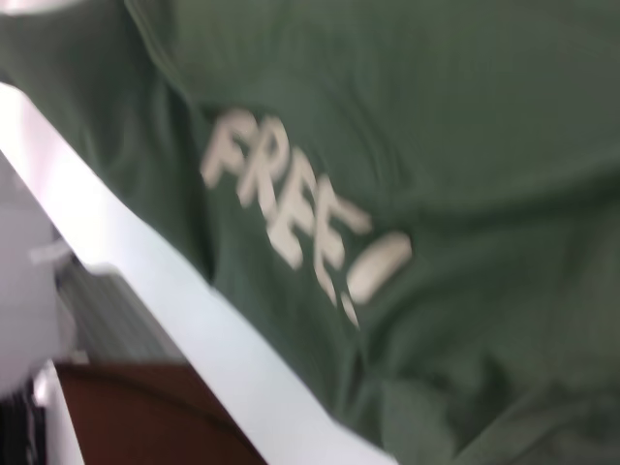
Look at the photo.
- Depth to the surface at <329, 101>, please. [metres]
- The depth of the surface at <329, 101> is 0.318 metres.
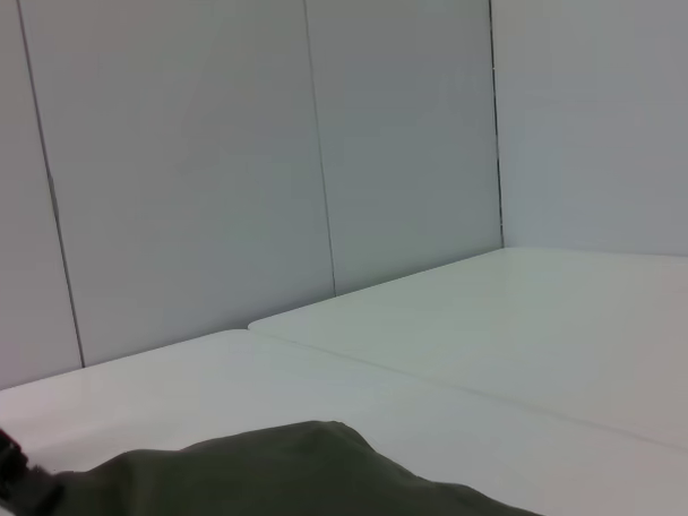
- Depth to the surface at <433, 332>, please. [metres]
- The depth of the surface at <433, 332> is 0.818 metres.
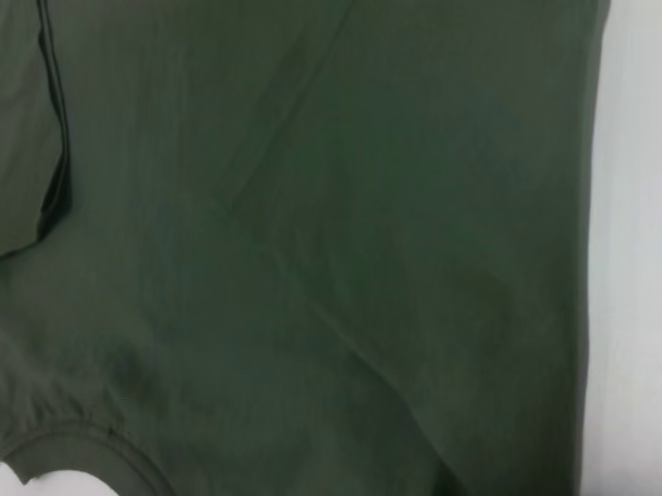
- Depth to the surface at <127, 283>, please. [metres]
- The depth of the surface at <127, 283> is 0.333 metres.
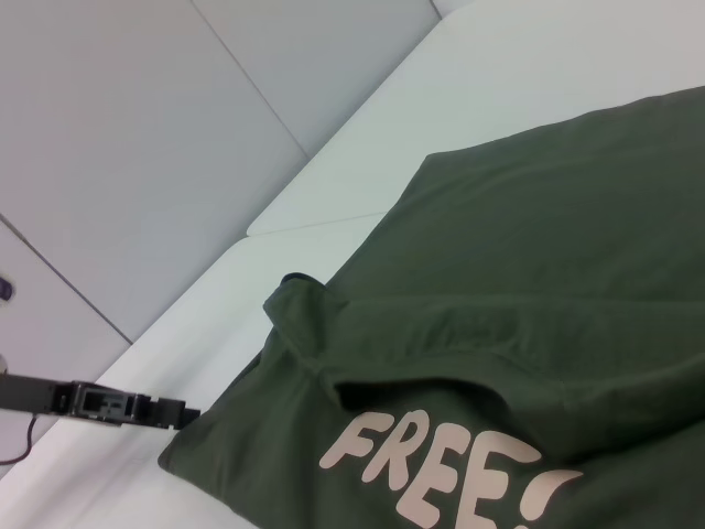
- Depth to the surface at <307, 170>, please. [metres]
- The depth of the surface at <307, 170> is 1.012 metres.
